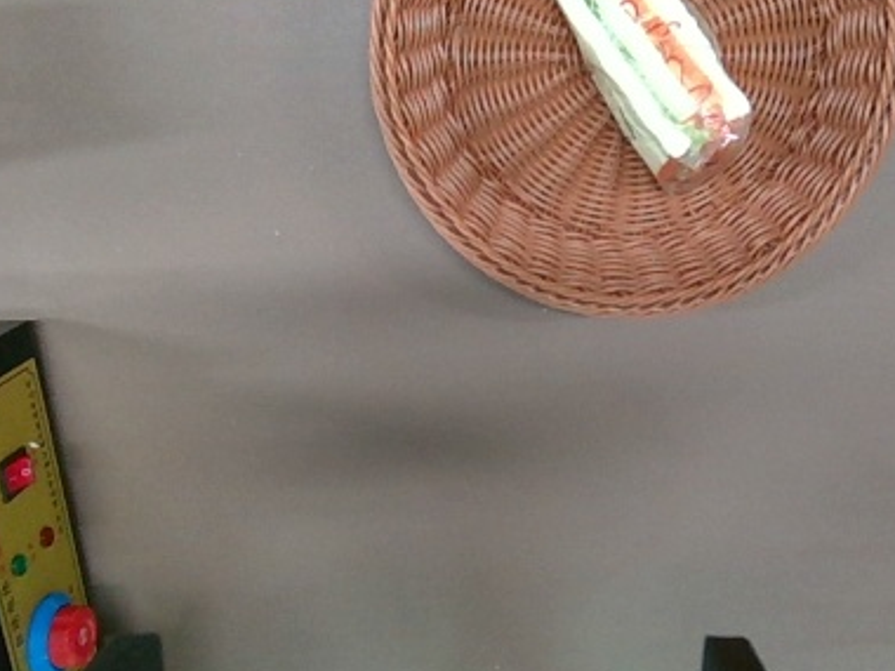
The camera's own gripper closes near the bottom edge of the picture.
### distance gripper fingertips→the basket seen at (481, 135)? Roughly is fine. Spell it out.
Forty-three centimetres.

